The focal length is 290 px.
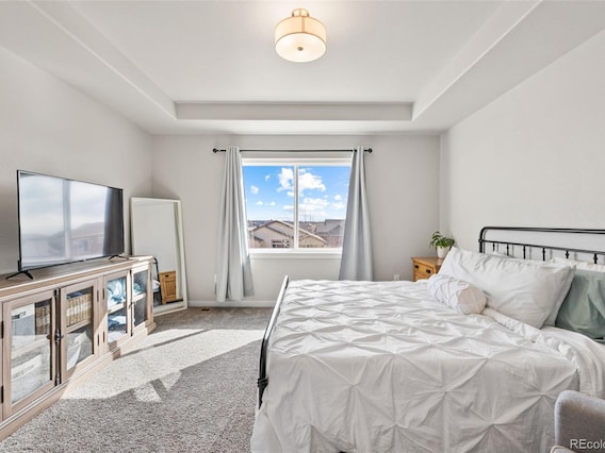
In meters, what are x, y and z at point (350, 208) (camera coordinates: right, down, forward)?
(0.69, -0.25, 4.13)

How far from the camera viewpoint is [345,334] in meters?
1.62

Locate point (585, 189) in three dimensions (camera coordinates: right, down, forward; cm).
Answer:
(192, -25, 199)

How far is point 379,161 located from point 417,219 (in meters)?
1.00

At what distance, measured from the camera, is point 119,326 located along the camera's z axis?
2.77 meters

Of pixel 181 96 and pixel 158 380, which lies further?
pixel 181 96

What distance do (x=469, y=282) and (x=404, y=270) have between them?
2077mm

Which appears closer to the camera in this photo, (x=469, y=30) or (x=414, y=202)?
(x=469, y=30)

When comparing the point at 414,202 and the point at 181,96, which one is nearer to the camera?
the point at 181,96

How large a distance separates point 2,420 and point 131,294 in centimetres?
134

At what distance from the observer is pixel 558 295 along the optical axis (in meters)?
1.69

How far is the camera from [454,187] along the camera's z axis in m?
3.79

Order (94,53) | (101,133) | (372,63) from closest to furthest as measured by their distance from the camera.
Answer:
1. (94,53)
2. (372,63)
3. (101,133)

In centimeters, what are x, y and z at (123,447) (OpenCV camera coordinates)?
(-101, 124, 161)

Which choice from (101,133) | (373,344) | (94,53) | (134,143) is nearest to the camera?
(373,344)

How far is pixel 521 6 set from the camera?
5.78ft

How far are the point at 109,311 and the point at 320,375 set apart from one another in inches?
87.7

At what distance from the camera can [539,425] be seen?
127 centimetres

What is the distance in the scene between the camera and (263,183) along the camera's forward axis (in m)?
4.34

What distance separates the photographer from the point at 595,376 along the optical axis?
49.4 inches

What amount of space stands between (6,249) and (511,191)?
13.7 feet

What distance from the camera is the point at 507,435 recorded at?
1257 mm

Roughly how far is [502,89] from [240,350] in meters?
3.47
